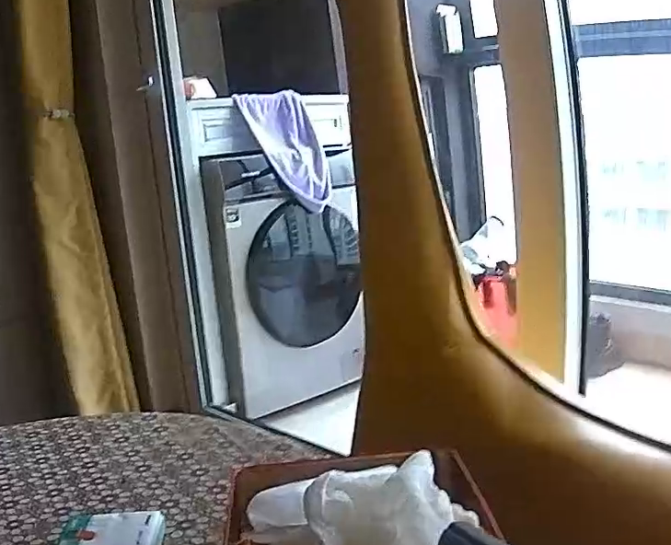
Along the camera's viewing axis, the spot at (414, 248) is 0.891 m out.
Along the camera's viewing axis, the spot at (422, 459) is 0.419 m out.
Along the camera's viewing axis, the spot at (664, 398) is 2.030 m out.
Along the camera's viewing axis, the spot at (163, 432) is 0.746 m out.
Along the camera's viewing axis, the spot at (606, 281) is 2.464 m out.
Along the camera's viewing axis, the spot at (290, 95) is 2.095 m out.
